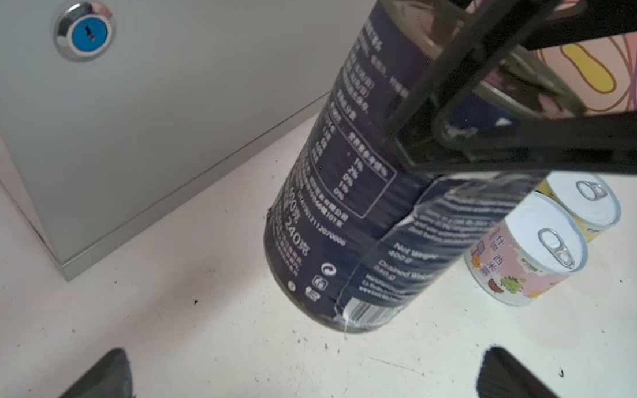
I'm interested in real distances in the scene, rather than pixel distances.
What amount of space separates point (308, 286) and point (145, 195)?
0.178 m

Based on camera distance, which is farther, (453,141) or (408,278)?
(408,278)

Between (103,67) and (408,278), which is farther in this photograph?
(103,67)

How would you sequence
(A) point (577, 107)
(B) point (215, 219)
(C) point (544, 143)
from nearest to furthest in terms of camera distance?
(C) point (544, 143) → (A) point (577, 107) → (B) point (215, 219)

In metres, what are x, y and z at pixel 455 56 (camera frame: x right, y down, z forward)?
(0.031, -0.030, 0.085)

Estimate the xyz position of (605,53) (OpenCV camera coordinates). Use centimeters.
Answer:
(41.8, -20.0, 55.9)

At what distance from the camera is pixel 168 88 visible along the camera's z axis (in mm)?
225

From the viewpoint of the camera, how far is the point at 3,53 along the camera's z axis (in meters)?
0.141

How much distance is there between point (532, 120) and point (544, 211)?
0.293 m

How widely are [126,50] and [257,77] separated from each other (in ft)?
0.394

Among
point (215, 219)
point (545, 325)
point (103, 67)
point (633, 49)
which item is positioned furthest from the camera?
point (633, 49)

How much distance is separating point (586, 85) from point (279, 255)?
2.100 ft

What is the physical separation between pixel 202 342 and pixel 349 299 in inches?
6.42

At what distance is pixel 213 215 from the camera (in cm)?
32.8

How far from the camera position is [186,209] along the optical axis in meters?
0.324

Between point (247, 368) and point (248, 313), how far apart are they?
0.113 feet

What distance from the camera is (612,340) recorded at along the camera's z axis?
1.209 feet

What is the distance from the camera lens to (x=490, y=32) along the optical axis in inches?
3.20

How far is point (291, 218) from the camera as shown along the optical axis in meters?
0.149

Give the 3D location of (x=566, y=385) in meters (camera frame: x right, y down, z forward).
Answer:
(0.196, 0.136, 0.333)

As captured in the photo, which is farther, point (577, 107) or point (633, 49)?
point (633, 49)

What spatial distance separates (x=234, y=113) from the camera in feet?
0.993

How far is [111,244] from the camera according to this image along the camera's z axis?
282 mm
